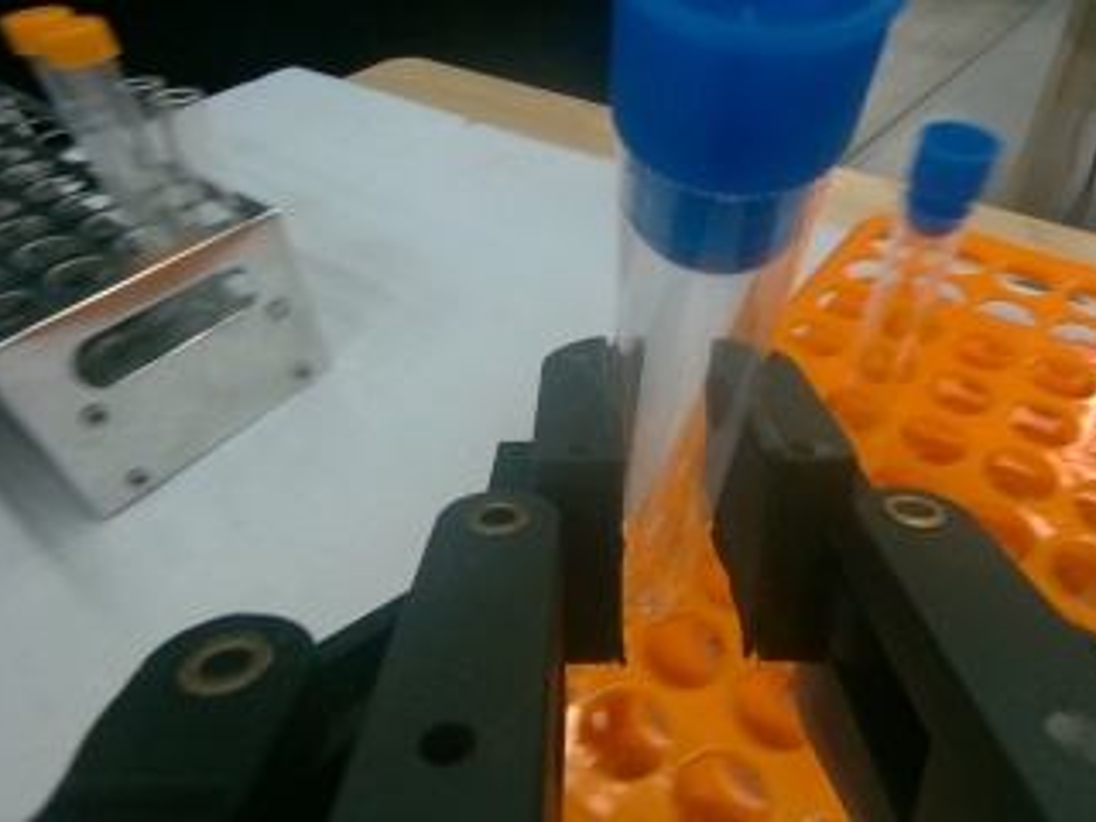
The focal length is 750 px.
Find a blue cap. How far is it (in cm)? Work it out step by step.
Pixel: (960, 145)
Endpoints: (933, 233), (966, 125)
Span in pixels = √((966 − 933)² + (233 − 125)²) = 113 px
Physical span ≈ 2.3 cm
Depth = focal length × physical span ÷ span in pixels = 750 × 2.3 ÷ 113 = 15.3 cm
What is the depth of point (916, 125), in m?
2.04
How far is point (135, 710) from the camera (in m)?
0.05
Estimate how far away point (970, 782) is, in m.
0.05
